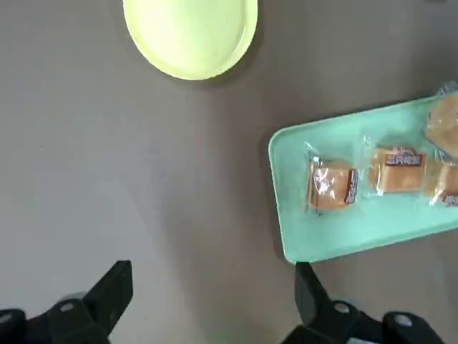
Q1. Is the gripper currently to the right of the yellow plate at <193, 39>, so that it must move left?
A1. Yes.

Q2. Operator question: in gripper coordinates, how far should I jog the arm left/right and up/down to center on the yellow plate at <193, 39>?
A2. 2.0 in left, then 8.6 in up.

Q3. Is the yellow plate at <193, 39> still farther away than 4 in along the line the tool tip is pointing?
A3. Yes.

